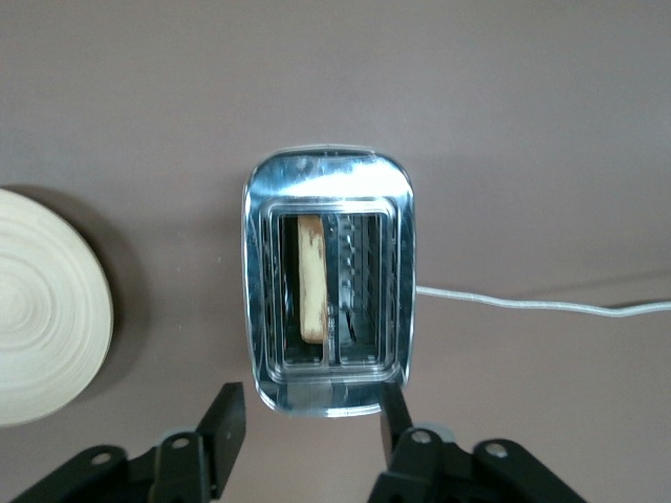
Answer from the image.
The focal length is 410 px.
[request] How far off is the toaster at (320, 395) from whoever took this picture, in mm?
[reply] About 377 mm from the camera.
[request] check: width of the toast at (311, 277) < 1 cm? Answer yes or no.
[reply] no
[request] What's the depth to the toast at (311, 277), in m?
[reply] Depth: 0.346 m.
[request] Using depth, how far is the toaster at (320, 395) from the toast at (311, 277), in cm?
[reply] Around 11.6 cm, point to point.
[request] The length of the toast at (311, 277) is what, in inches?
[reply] 4.4 in, roughly.
